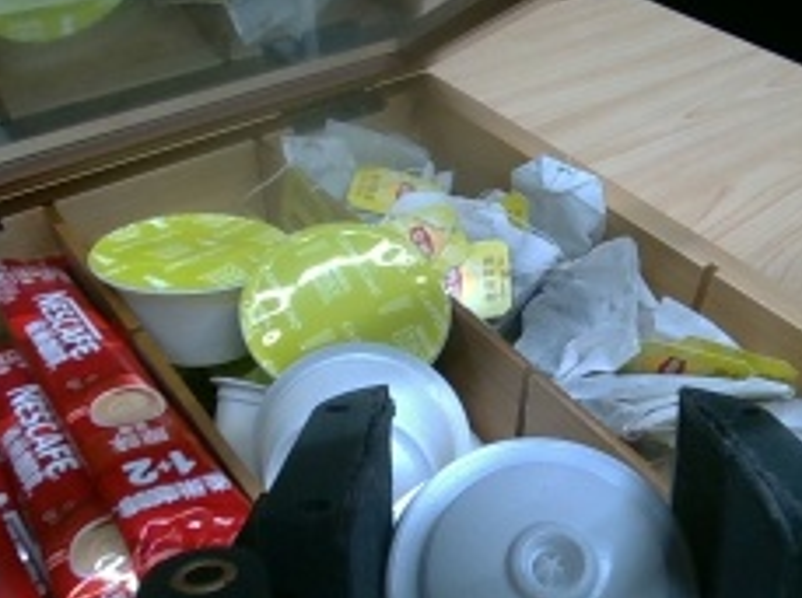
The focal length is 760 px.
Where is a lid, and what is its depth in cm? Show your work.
Pixel: (537, 571)
Edges: (390, 592), (691, 592)
Span in pixels = 691 - 390 = 301 px
Real span ≈ 3.3 cm
Distance = focal length * real span / span in pixels = 760 * 3.3 / 301 = 8.3 cm
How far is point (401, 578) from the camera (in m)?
0.081
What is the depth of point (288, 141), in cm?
25.4
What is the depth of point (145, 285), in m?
0.193
